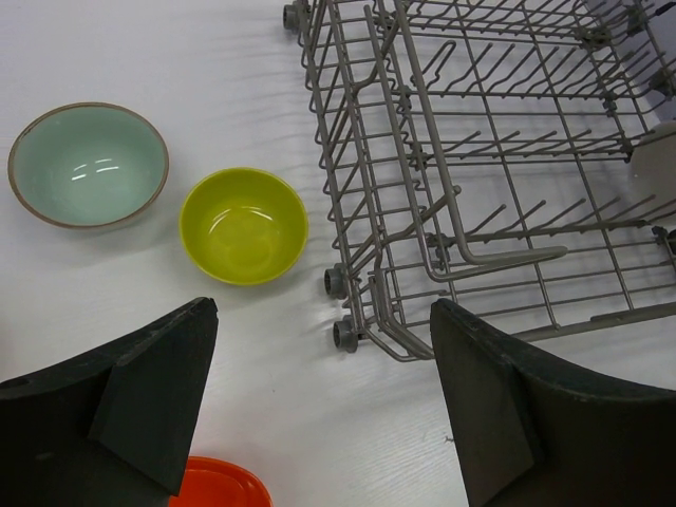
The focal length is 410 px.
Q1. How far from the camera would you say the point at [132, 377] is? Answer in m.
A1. Looks like 0.090 meters.

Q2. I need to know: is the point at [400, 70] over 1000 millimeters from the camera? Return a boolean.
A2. false

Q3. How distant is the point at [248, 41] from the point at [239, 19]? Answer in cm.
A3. It comes to 3.6 centimeters.

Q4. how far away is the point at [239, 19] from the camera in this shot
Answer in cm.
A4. Somewhere near 50.4 centimeters.

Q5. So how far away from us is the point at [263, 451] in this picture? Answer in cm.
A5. 35.9 centimeters, roughly.

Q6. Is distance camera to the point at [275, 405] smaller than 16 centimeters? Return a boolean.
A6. false

